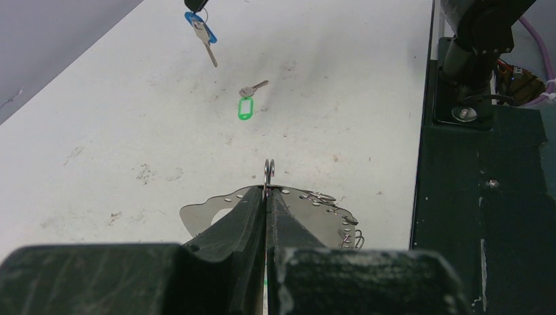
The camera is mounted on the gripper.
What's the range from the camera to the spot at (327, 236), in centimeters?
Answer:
Approximately 32.4 centimeters.
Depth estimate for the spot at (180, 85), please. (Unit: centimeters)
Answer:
52.4 centimeters from the camera.
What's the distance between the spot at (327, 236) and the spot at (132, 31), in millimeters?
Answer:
roughly 650 millimeters
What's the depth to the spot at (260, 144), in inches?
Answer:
The spot at (260, 144) sits about 16.3 inches away.
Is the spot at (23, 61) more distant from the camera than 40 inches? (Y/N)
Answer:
N
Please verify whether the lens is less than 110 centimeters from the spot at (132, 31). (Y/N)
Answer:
Y
